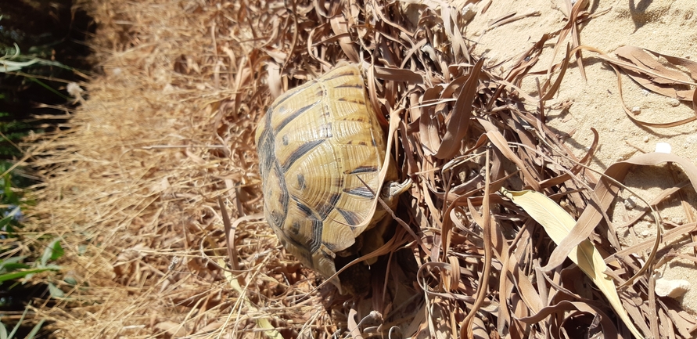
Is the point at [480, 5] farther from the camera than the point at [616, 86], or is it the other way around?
Measured from the camera, the farther of the point at [480, 5] and the point at [616, 86] is the point at [480, 5].
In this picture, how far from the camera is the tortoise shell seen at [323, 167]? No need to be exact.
The distance between the lens and the tortoise shell seen at [323, 167] is 366 millimeters.
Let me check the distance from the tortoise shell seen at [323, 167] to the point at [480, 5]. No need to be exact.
A string stretched from the tortoise shell seen at [323, 167] to the point at [480, 5] would measure 182 millimeters.
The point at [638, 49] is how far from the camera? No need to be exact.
The range from the camera to the point at [638, 49] is 291 millimeters.
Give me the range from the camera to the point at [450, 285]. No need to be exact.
The range from the camera to the point at [450, 285] is 330 millimeters.
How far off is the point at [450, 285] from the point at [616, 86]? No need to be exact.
Measured point to point, the point at [616, 86] and the point at [450, 285] are 172 millimeters apart.
